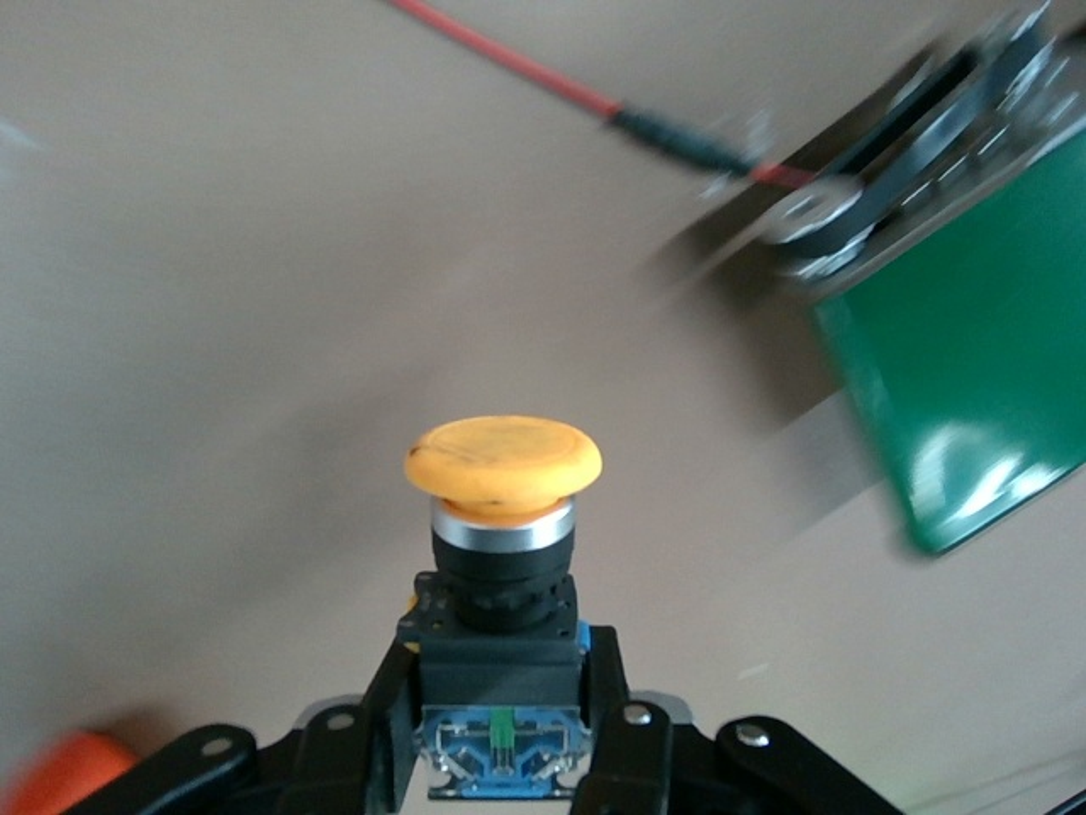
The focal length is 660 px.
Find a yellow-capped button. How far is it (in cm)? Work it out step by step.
Pixel: (503, 471)
Edges: (406, 470), (601, 470)
Apparent size = 601 − 406 = 195 px
Actual size ≈ 3.7 cm
Depth = focal length × actual size ÷ apparent size = 660 × 3.7 ÷ 195 = 12.5 cm
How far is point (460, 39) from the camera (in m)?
0.212
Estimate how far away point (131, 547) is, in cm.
26.4
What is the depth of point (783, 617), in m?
0.387
